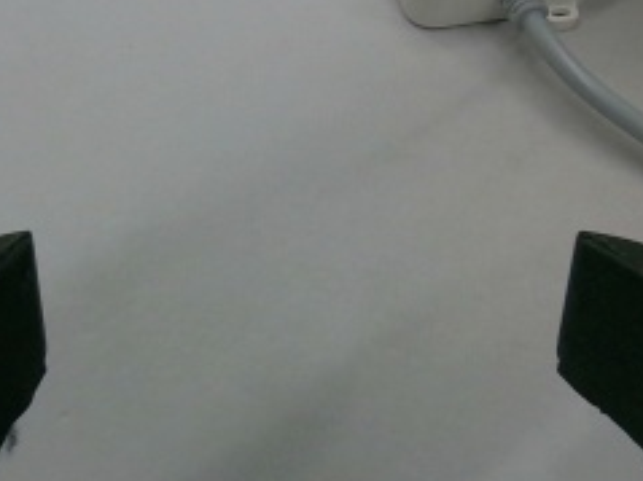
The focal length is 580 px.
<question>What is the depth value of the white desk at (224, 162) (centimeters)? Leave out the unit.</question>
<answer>19.5</answer>
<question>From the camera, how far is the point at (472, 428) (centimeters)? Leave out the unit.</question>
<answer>15.1</answer>
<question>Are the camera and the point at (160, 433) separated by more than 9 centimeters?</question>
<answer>Yes.</answer>
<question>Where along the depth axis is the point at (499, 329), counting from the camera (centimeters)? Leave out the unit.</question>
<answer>16.5</answer>
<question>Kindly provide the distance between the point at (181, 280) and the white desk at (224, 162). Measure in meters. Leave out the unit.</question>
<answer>0.046</answer>
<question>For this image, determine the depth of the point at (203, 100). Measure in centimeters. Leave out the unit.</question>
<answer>21.1</answer>
